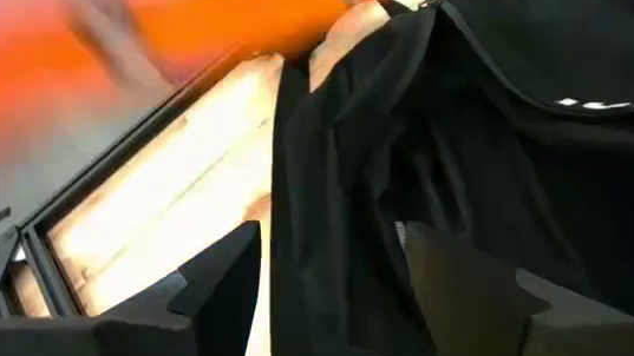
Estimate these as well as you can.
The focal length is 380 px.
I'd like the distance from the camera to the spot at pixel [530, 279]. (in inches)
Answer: 2.8 inches
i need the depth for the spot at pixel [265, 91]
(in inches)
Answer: 18.1 inches
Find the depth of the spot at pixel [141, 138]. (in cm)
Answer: 46.5 centimetres
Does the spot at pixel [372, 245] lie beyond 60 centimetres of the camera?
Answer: no
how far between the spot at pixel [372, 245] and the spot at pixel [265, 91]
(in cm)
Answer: 26.1 centimetres
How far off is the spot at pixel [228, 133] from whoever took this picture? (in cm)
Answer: 44.2 centimetres
